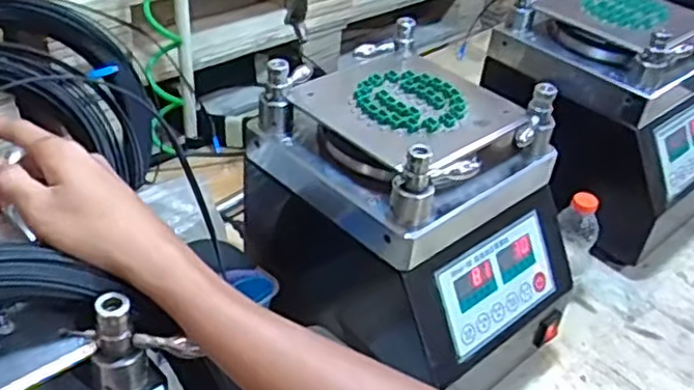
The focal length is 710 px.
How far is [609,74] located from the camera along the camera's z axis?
0.848 m

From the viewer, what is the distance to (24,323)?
411 mm

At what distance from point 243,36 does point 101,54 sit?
34.8 cm

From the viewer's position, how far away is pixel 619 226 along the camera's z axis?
3.005 feet

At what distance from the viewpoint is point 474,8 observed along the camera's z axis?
1.552 m

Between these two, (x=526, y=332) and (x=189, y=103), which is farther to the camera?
(x=189, y=103)

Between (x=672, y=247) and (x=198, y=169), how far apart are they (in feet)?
2.183

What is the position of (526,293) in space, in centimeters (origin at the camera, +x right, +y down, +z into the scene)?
(17.5, 9.6, 69.6)

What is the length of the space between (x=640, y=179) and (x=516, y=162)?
27.7cm

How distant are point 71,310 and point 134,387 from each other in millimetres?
61

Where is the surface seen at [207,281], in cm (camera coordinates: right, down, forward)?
(-7.8, 4.9, 39.5)

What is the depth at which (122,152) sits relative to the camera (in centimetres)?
85.8

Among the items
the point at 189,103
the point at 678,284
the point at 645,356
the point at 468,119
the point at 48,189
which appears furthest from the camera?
the point at 189,103

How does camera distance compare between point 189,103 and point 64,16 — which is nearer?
point 64,16

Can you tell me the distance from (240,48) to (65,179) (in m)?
0.771

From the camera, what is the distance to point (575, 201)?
2.651 feet

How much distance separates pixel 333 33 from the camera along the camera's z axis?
4.192ft

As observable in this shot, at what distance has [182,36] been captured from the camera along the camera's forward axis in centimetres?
96.7

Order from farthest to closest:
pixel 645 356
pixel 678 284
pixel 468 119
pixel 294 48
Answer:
pixel 294 48
pixel 678 284
pixel 645 356
pixel 468 119

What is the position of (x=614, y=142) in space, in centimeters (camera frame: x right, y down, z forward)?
(32.2, -6.3, 86.1)

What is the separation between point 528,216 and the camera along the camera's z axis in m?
0.689

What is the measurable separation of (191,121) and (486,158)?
1.724 ft

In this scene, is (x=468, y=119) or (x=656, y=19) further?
(x=656, y=19)
